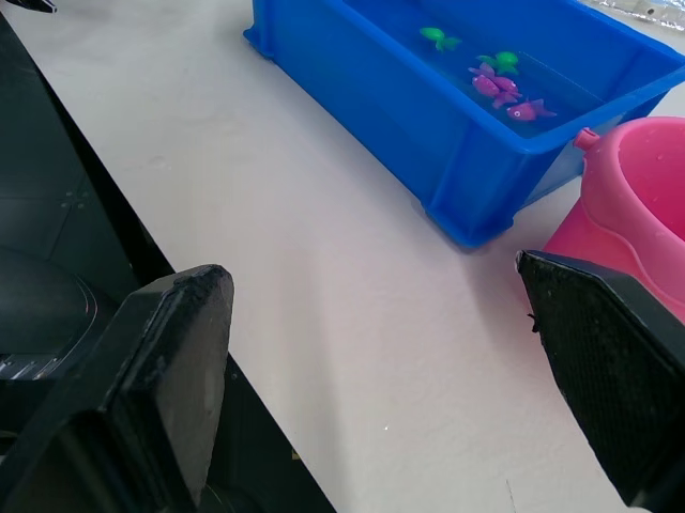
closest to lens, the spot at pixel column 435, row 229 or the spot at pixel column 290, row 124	the spot at pixel column 435, row 229
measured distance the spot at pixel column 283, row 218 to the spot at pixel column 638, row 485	0.23 meters
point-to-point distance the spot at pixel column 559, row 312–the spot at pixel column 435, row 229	0.20 meters
